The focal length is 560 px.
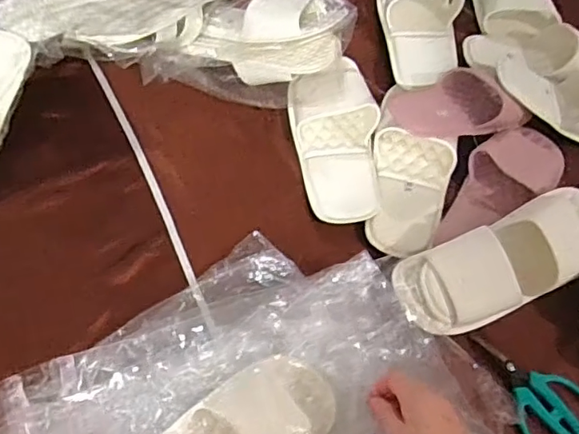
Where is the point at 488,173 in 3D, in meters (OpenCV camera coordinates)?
(0.248, -0.054, 0.696)

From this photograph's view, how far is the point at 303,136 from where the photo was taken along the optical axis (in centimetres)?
74.0

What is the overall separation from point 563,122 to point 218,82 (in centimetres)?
46.6

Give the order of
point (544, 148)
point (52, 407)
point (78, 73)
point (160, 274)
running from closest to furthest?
point (52, 407) → point (160, 274) → point (544, 148) → point (78, 73)

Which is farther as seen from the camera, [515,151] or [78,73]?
[78,73]

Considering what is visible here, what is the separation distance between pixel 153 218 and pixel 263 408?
0.28 meters

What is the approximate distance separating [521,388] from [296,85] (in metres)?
0.47

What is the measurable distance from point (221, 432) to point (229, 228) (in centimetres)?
23.7

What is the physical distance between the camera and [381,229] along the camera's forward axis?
0.67m

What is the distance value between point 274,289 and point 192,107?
306 mm

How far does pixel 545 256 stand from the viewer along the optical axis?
1.922ft

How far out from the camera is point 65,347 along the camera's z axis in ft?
1.94

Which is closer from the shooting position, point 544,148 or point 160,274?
point 160,274

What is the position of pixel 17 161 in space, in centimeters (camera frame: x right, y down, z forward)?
(-33.8, -7.0, 69.8)

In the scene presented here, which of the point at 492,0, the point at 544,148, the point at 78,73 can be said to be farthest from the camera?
the point at 492,0

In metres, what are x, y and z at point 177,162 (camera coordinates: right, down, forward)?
(-0.143, -0.070, 0.719)

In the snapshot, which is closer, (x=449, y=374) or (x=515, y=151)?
(x=449, y=374)

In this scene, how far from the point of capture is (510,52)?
2.630 ft

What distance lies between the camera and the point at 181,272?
64.2cm

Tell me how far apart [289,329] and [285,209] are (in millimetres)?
169

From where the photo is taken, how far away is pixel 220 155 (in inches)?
28.68

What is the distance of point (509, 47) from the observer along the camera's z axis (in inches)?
31.80

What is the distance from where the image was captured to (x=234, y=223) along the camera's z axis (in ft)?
2.23
